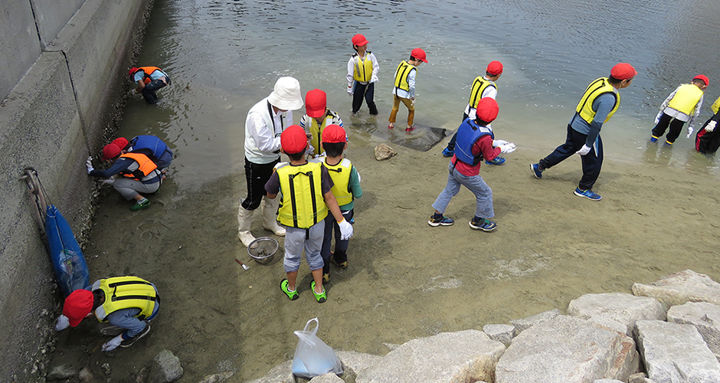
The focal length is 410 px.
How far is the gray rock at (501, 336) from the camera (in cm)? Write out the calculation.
Endpoints: (482, 326), (511, 341)
Actual size ≈ 25.9 cm
Size in the image = √((511 − 482)² + (341 − 326)²) = 33 px
Distance = focal length × actual size / size in the image = 410 × 25.9 / 33 = 321.8 cm
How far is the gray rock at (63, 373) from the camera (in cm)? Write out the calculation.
Endpoints: (46, 377), (74, 369)
Actual size ≈ 23.5 cm
Size in the image = √((74 − 46)² + (377 − 369)²) = 29 px
Distance = focal length × actual size / size in the image = 410 × 23.5 / 29 = 332.2 cm
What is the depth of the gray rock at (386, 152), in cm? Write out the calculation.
Endpoints: (373, 152), (396, 152)
Actual size ≈ 38.6 cm
Size in the image = 396 − 373 = 23 px
Distance = focal length × actual size / size in the image = 410 × 38.6 / 23 = 688.1 cm
